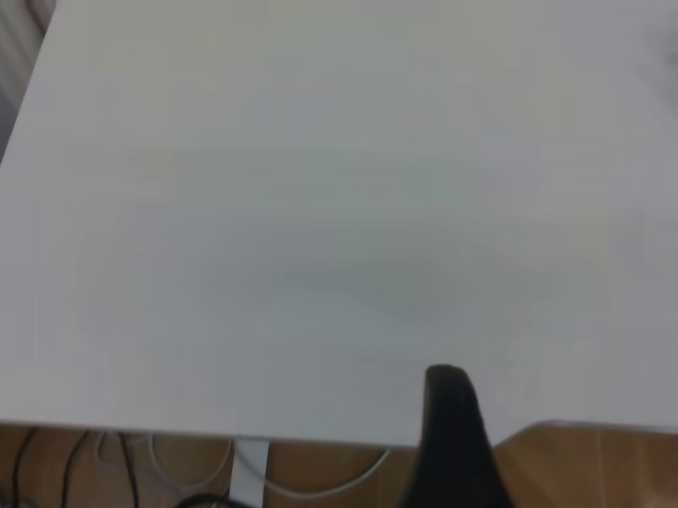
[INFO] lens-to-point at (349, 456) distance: 111.8cm
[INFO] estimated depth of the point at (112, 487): 111.0cm
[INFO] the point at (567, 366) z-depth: 47.3cm
